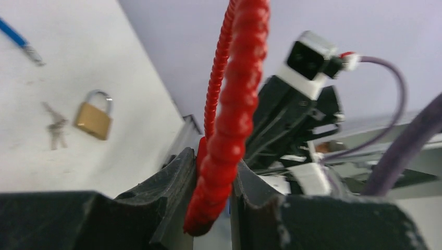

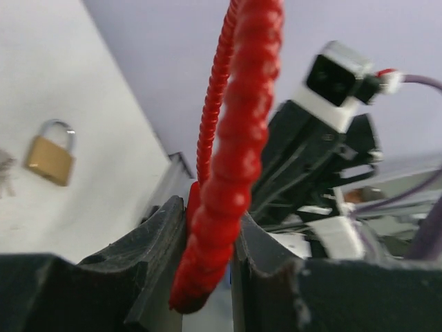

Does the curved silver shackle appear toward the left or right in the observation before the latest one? left
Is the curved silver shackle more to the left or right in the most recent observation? left
